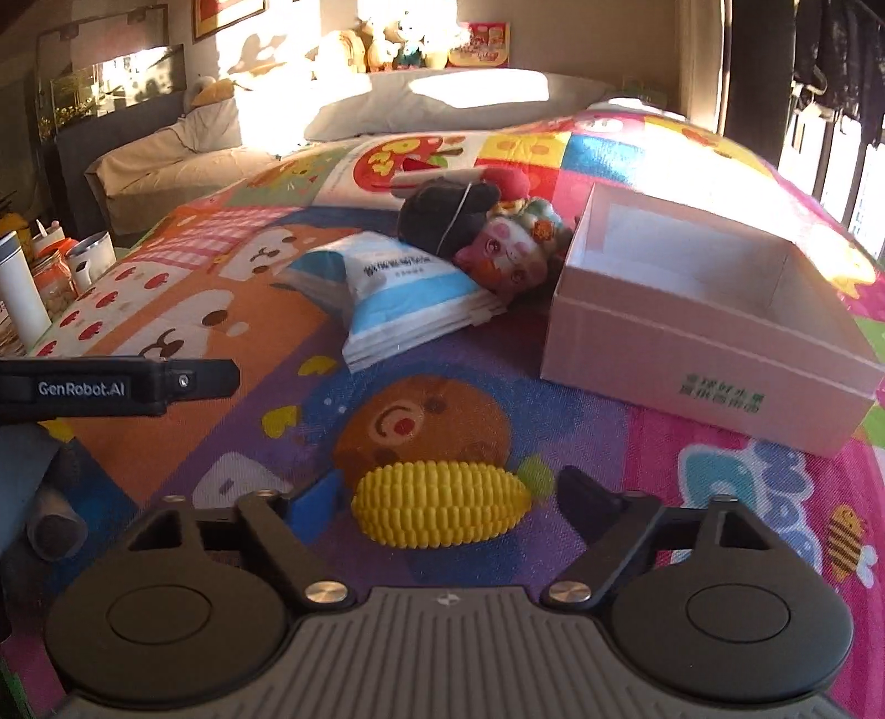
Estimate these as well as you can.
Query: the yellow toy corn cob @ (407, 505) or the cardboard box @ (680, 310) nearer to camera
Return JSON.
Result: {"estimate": "yellow toy corn cob"}
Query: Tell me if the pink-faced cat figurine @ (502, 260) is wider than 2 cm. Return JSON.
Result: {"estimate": true}
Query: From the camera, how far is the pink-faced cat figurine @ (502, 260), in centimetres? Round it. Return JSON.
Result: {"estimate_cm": 23}
